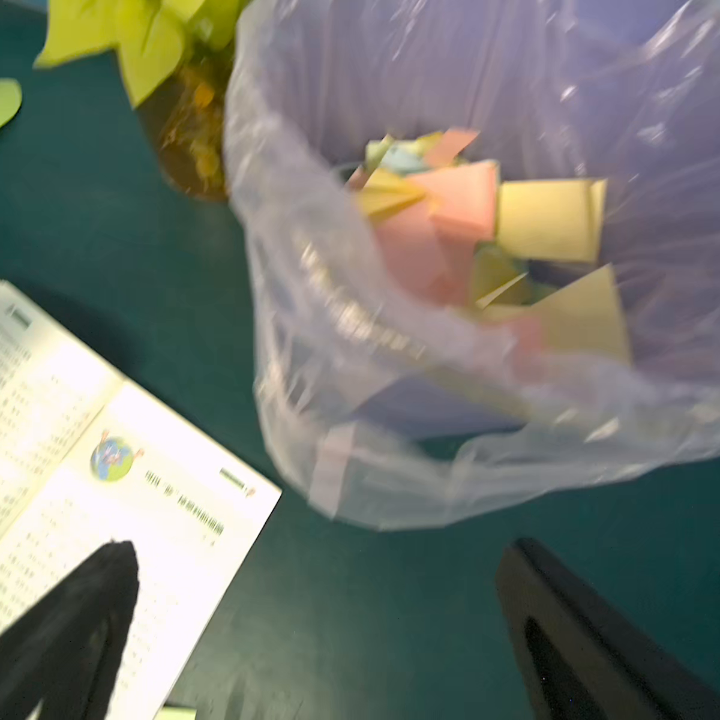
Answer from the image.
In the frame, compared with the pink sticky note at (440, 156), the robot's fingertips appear lower.
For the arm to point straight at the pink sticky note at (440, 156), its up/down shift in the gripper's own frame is 7.0 cm up.
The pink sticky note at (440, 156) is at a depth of 30.2 cm.
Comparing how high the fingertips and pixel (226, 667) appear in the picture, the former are higher.
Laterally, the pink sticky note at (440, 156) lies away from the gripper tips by 9.5 cm to the right.
